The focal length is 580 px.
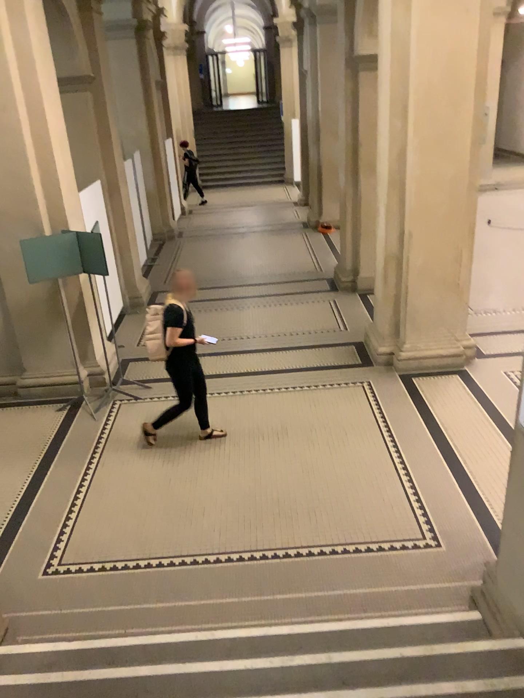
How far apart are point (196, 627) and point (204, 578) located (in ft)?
1.62

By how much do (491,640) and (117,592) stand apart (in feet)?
7.42

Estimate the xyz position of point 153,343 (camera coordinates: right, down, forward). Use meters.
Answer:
(-0.89, 0.02, 4.80)

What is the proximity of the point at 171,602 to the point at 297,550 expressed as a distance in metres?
0.91

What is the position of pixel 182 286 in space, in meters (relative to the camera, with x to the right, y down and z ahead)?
(-0.65, -0.46, 4.81)

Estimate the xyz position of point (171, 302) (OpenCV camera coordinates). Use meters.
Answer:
(-0.73, -0.32, 4.77)

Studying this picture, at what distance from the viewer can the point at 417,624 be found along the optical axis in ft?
10.6

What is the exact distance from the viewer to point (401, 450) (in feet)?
16.3

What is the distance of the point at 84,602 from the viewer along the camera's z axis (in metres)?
3.71

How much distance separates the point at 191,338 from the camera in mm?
4820

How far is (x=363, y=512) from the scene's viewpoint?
14.1ft

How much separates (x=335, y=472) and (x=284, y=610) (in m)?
1.48

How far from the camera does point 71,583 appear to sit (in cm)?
385

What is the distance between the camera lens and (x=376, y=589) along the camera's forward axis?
12.0ft

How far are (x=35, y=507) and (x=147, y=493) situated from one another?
88cm

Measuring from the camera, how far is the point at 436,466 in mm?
4754

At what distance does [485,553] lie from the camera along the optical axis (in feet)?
12.7
